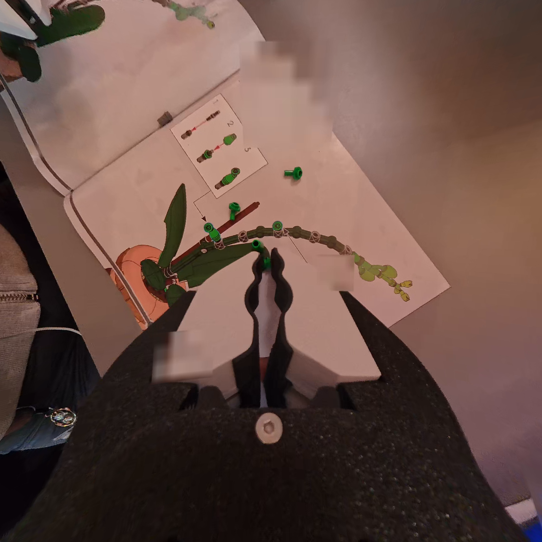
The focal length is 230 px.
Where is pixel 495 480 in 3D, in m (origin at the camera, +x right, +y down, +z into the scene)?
(0.125, 0.117, 0.127)

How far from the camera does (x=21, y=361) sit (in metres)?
0.221

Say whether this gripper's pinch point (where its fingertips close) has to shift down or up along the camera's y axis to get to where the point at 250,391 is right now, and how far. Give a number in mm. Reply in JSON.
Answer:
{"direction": "down", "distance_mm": 85}

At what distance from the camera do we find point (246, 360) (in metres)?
0.069

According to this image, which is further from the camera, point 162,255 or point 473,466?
point 162,255

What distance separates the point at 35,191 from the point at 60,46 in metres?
0.111

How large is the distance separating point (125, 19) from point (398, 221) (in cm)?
24.3

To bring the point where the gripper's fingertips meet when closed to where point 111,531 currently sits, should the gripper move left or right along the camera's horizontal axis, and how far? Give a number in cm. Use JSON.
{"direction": "left", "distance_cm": 2.5}

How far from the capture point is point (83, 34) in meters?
0.169

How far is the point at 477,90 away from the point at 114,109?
9.52 inches

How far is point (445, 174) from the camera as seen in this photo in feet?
0.462

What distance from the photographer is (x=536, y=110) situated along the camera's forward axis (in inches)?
5.44

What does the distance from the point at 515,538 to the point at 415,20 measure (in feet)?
0.795

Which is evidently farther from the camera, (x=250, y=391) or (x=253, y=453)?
(x=250, y=391)

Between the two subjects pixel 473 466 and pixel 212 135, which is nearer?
pixel 473 466

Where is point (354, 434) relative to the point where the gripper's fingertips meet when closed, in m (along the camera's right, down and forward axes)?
(0.019, 0.045, -0.095)

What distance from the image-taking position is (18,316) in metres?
0.219

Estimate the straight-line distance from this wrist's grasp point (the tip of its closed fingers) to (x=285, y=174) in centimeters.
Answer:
5.4

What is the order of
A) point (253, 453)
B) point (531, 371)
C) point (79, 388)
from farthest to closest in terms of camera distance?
1. point (79, 388)
2. point (531, 371)
3. point (253, 453)

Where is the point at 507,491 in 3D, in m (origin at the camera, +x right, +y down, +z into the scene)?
(0.131, 0.122, 0.126)

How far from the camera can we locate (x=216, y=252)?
150mm

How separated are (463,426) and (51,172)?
31.3 cm

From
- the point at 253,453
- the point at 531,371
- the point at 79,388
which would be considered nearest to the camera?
the point at 253,453

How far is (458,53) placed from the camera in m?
0.145

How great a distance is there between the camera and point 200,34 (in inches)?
6.33

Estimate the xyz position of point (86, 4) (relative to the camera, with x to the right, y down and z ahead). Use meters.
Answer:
(-0.138, -0.199, 0.170)

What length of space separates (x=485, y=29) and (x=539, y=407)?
231 millimetres
